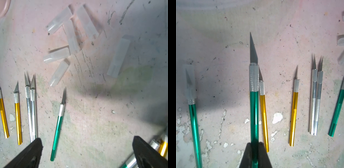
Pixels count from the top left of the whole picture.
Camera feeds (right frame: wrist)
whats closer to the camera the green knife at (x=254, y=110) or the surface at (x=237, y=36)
the green knife at (x=254, y=110)

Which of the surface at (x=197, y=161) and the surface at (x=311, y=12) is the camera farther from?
the surface at (x=311, y=12)

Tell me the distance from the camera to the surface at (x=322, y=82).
18.8 cm

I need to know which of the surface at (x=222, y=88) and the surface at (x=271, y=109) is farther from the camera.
the surface at (x=271, y=109)

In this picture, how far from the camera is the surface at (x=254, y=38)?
14.1 cm

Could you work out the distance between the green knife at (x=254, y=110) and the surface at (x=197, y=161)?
12.8 cm

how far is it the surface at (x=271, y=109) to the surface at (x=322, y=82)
11.1 cm

